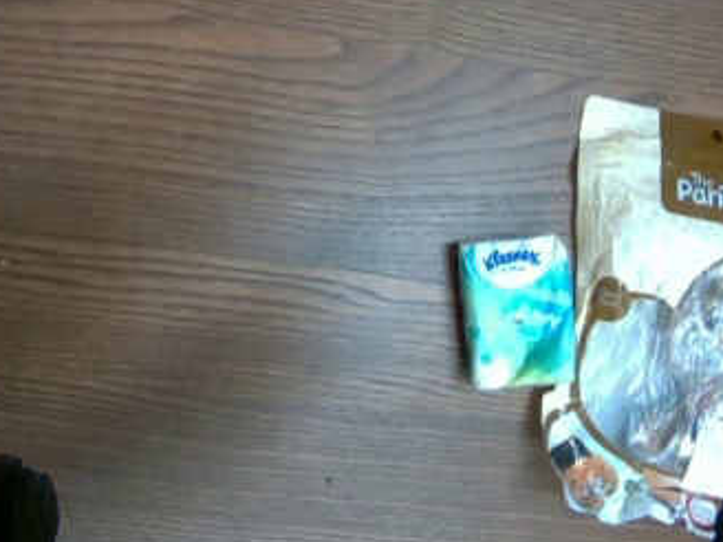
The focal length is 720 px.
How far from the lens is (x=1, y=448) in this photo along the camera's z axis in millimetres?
360

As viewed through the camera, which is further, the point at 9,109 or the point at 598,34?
the point at 598,34

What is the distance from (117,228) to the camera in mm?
365

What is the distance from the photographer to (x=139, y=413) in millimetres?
368

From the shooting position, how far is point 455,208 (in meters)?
0.387

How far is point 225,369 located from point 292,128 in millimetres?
130

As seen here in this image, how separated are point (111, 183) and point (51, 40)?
0.257 ft

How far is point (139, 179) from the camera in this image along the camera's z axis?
367mm

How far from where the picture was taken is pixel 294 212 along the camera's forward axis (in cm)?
37.6

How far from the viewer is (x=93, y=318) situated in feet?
1.196

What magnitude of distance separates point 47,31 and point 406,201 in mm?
203

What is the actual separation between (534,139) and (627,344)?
0.121 m

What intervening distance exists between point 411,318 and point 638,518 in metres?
0.173

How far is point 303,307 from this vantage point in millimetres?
377

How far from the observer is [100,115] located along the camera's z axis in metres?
0.364

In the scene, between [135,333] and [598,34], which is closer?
[135,333]

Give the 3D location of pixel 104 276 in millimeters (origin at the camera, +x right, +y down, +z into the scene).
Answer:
(-130, 3, 365)

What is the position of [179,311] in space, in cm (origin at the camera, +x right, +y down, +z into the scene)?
(-9.3, 2.1, 37.0)

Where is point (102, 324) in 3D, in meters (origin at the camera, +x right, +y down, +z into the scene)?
(-0.131, 0.027, 0.365)

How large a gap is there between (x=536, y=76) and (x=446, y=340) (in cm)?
15.4
